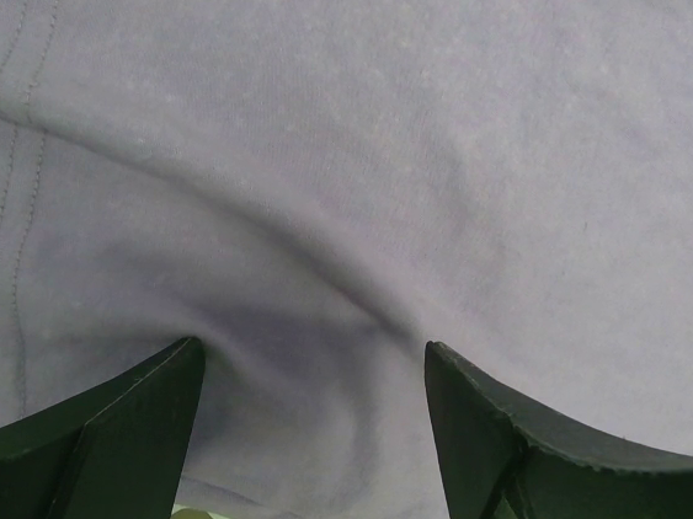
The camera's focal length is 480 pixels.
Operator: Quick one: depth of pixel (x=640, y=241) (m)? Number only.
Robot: 0.20
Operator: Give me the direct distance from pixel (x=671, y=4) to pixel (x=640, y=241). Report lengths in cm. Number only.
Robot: 9
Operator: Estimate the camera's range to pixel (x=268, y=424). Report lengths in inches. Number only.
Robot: 6
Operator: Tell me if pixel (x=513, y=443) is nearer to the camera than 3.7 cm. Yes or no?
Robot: No
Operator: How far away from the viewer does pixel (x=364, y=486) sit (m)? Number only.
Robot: 0.18
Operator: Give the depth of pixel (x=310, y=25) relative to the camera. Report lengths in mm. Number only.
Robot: 146
